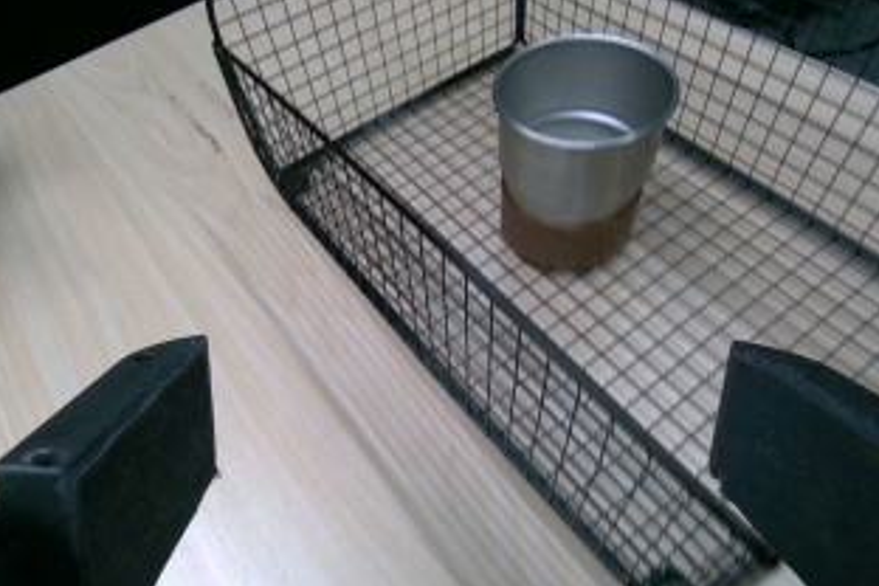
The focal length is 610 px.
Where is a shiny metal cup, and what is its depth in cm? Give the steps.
Position in the image: (584, 85)
Edges: (580, 35), (597, 217)
Apparent size = sqrt((597 - 580)^2 + (217 - 35)^2) = 183 px
True size ≈ 8.8 cm
Distance = focal length * true size / apparent size = 610 * 8.8 / 183 = 29.3 cm
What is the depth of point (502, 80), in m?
0.283
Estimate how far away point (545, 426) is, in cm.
27.5
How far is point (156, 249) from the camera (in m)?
0.372
